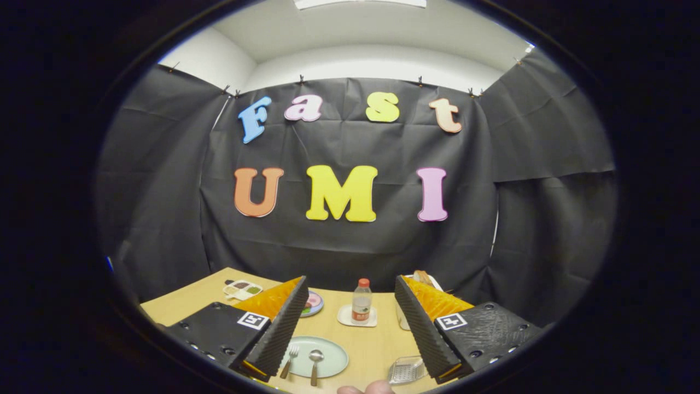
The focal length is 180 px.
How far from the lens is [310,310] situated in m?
0.512

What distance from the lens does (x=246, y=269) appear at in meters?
0.846

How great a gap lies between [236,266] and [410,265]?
1039 mm

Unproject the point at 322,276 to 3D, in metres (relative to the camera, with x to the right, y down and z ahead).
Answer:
(-0.170, 0.453, 0.825)

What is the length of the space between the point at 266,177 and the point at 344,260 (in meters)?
0.650

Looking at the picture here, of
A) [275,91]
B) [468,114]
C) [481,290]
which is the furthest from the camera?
[275,91]

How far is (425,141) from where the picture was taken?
826 millimetres

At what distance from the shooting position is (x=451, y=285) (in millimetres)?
767

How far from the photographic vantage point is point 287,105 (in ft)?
2.939

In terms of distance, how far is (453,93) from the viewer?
2.668ft

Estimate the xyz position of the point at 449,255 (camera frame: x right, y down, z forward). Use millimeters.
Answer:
(497, 330, 786)

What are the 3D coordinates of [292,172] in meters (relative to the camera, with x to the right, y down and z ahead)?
(-0.323, -0.169, 0.864)

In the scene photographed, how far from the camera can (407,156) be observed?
2.743 feet

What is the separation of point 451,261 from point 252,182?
1.201 metres

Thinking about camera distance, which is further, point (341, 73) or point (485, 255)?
point (341, 73)

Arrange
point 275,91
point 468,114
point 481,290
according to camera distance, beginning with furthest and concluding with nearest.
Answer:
1. point 275,91
2. point 468,114
3. point 481,290

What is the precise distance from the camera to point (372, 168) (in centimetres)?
84.5

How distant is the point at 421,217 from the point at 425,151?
1.281 ft

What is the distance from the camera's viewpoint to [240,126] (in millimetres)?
904

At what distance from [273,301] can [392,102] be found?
109.2 cm

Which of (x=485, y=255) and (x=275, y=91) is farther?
(x=275, y=91)

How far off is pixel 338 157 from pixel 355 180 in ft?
0.519
